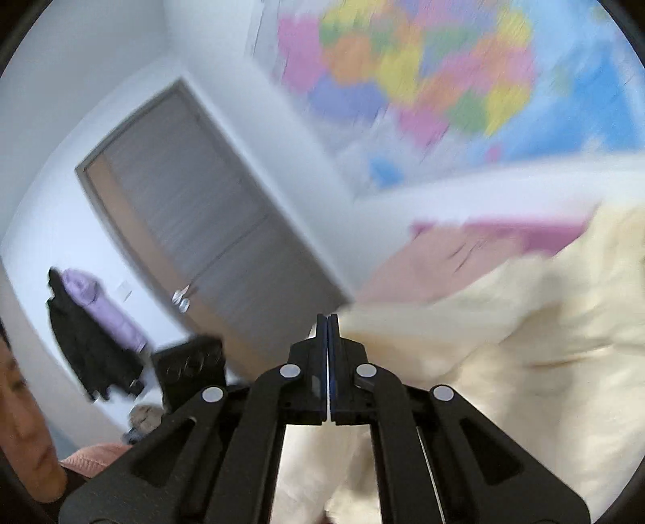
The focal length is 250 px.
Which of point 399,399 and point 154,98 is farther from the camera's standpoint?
point 154,98

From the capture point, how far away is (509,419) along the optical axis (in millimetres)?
153

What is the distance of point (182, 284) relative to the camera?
4.289 feet

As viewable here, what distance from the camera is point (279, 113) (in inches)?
30.11

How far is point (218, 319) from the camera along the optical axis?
55.16 inches

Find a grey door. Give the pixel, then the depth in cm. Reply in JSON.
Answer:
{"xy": [194, 226], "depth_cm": 129.6}

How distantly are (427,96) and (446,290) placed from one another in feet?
1.09

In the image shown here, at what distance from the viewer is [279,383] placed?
0.07 meters

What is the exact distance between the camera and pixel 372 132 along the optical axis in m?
0.52

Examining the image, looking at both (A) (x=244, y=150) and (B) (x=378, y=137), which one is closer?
(B) (x=378, y=137)

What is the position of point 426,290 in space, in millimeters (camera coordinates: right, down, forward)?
(164, 40, 382)

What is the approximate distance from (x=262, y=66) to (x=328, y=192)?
0.55m

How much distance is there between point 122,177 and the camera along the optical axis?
1077 mm

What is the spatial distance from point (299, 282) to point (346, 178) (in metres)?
0.89

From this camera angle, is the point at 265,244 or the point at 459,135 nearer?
the point at 459,135

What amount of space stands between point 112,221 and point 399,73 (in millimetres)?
1612

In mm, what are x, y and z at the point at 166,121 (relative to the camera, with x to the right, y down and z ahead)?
(-990, -904, 1129)

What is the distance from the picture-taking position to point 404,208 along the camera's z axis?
0.64 metres
